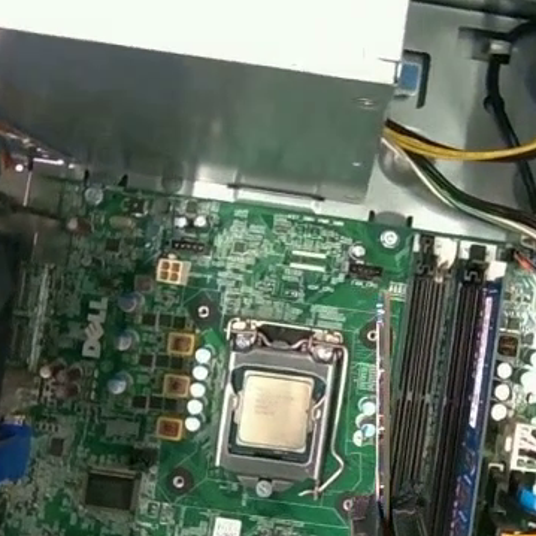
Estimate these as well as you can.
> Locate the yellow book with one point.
The camera can't see the yellow book from here.
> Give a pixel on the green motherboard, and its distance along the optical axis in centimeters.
(127,372), 25.9 centimeters
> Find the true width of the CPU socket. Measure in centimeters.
4.7 centimeters.
